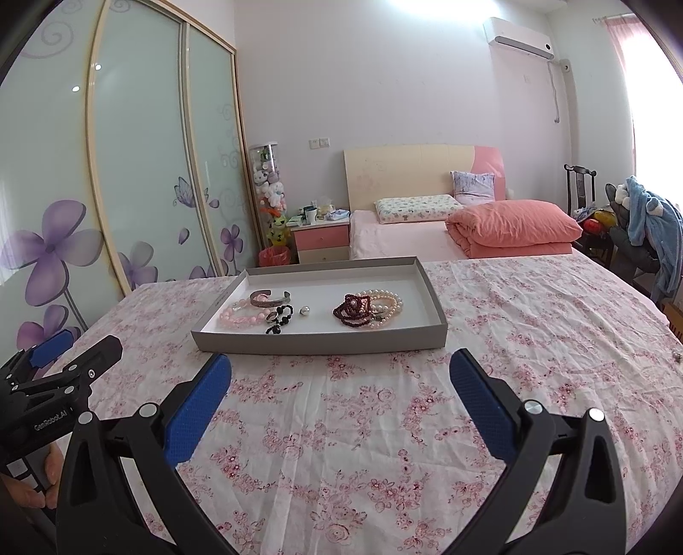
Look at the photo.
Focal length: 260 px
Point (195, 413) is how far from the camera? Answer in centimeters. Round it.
Its depth is about 7 centimeters.
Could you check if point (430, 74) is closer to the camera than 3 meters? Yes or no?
yes
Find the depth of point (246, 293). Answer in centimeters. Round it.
I'd estimate 46 centimeters.
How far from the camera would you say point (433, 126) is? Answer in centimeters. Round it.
The depth is 194 centimeters.
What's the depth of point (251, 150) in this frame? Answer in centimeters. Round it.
I'd say 194 centimeters.
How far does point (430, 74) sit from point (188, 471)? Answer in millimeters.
They're about 2693 millimeters apart.
